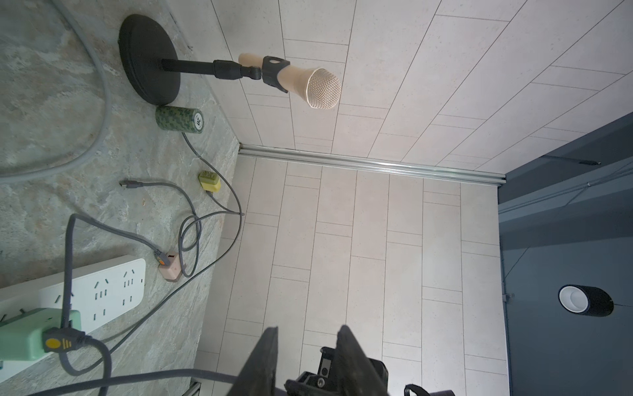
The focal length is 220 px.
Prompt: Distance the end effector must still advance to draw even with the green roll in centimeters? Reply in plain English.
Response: The along-axis distance from the fingertips to the green roll works out to 33.3 cm.

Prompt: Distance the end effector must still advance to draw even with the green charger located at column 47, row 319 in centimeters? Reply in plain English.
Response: The along-axis distance from the fingertips to the green charger located at column 47, row 319 works out to 6.9 cm.

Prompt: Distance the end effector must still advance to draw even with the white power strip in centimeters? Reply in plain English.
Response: The along-axis distance from the fingertips to the white power strip works out to 15.4 cm.

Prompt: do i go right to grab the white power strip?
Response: no

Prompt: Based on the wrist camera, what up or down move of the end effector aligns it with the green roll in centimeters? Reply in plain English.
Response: The TCP, moving up or down in the tool frame to center on the green roll, needs to go 4.6 cm up.

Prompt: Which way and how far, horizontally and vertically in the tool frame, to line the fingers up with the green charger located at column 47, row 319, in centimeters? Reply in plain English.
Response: To center the green charger located at column 47, row 319 on the tool axis, the gripper moves 23.0 cm left and 8.1 cm down.

